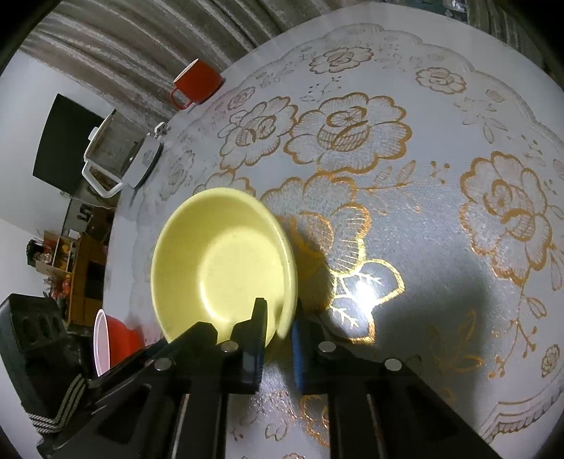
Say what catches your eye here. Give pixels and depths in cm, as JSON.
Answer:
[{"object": "mug", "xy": [197, 85], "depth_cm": 34.5}, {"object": "red bowl", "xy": [113, 339], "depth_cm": 19.5}]

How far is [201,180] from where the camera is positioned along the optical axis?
255 mm

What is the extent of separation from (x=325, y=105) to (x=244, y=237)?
6.23 inches

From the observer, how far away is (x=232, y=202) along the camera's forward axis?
131 mm

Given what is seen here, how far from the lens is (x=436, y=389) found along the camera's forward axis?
0.075m

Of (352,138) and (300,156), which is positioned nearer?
(352,138)

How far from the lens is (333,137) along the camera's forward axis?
16.5 centimetres

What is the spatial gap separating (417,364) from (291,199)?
0.480 feet

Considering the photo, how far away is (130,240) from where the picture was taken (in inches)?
13.80

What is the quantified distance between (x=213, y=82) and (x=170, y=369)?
0.506 meters

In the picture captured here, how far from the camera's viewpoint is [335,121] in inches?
6.67

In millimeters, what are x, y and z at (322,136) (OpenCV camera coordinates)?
(40, -97, 172)

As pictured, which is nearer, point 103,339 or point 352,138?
point 352,138

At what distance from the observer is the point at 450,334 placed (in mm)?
83

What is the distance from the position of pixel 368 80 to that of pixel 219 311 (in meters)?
0.266

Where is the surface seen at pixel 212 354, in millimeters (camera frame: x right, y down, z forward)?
(-25, 41, 73)

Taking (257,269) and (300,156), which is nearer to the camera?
(257,269)

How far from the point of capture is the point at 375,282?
0.383 feet
